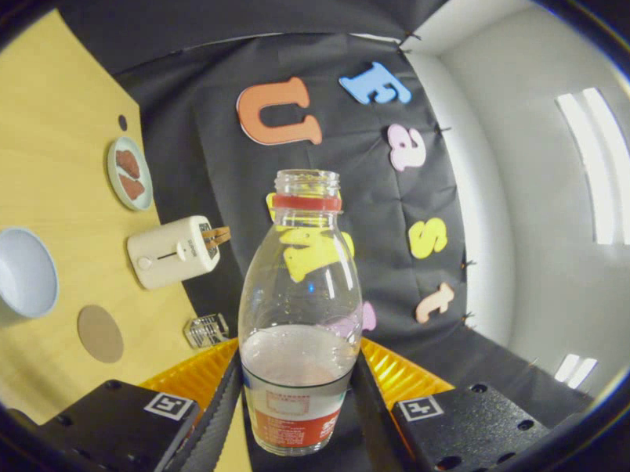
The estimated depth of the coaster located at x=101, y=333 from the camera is 25.1 cm.
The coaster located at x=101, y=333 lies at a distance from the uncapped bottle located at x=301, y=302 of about 36.5 cm.
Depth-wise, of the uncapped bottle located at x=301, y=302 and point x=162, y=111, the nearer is the uncapped bottle located at x=301, y=302.
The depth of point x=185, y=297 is 66.1 cm.
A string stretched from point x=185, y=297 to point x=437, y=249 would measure 112.7 cm.
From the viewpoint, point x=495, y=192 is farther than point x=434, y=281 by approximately 20.6 cm.
